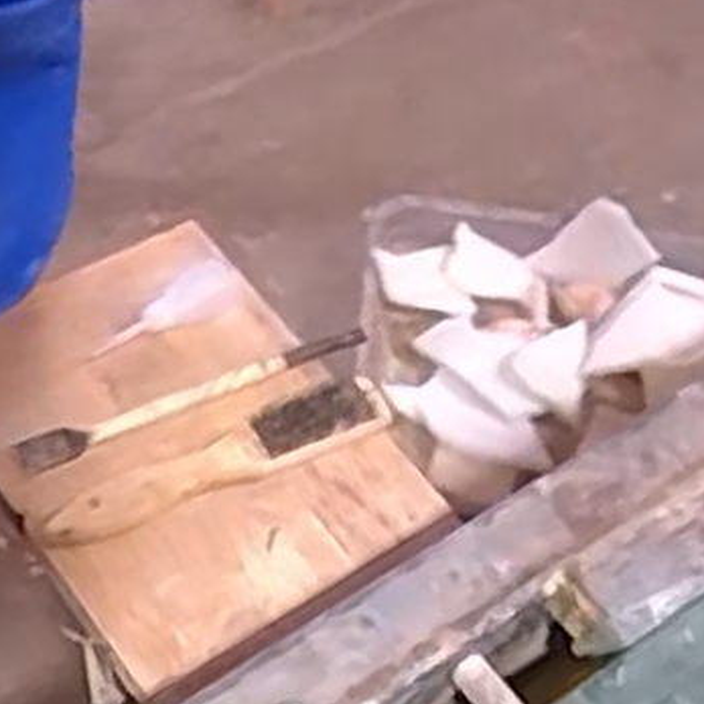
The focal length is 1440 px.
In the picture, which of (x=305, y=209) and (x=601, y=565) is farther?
(x=305, y=209)

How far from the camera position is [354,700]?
1.826 ft

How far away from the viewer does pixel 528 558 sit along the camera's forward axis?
0.61 metres

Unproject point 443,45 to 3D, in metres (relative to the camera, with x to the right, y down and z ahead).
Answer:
(0.109, -0.372, 1.815)

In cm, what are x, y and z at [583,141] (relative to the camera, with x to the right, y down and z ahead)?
(27.2, -24.8, 177.2)

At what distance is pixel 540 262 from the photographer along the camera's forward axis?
3.582ft

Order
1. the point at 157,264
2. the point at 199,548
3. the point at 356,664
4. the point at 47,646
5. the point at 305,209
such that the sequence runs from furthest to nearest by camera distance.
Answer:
the point at 305,209 → the point at 47,646 → the point at 157,264 → the point at 199,548 → the point at 356,664

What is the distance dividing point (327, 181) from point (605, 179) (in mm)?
332

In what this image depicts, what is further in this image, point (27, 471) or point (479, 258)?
point (479, 258)

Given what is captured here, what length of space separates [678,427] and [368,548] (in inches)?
6.58

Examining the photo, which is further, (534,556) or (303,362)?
(303,362)

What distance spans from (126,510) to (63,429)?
0.183 ft

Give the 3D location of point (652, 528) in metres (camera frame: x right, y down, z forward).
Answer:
(0.128, 0.076, 0.630)

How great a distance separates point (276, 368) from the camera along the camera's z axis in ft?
2.55

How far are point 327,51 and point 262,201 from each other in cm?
23.7

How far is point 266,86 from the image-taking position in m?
1.73

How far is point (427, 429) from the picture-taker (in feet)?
3.35

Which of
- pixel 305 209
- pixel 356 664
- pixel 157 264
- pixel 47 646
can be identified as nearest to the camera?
pixel 356 664

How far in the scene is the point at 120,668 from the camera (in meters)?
0.68

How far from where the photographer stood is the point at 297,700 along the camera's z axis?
544 millimetres

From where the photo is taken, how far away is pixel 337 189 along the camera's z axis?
166.9 cm

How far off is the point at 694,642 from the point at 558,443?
0.44 m
